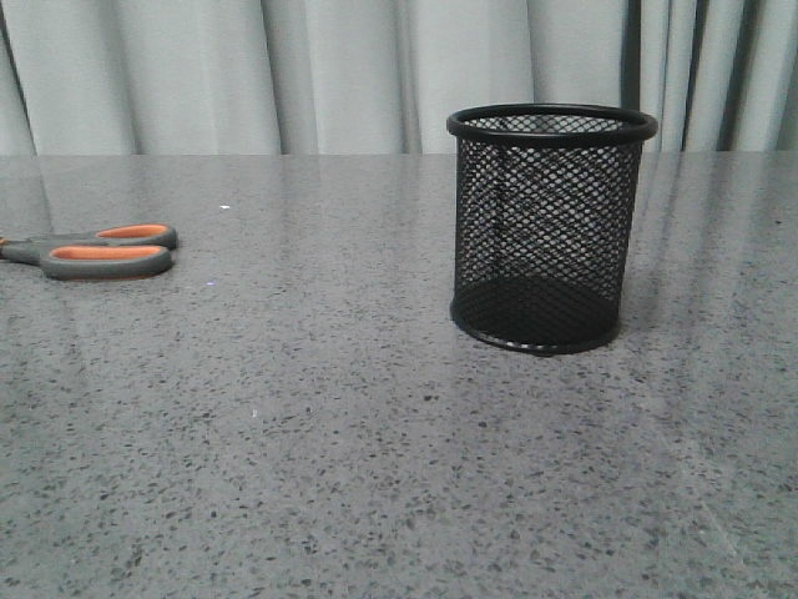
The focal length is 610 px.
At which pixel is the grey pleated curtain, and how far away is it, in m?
(77, 76), 0.637 m
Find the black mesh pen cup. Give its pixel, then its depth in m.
(545, 220), 0.249 m
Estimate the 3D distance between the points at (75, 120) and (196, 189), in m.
0.141
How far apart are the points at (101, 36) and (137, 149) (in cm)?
12.0
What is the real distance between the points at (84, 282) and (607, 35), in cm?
57.3
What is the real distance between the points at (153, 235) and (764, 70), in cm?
63.7
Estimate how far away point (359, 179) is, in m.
0.685
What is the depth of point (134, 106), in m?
0.691
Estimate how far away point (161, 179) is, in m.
0.721
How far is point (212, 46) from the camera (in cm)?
62.5
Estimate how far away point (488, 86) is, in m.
0.638
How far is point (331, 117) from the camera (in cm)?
65.6
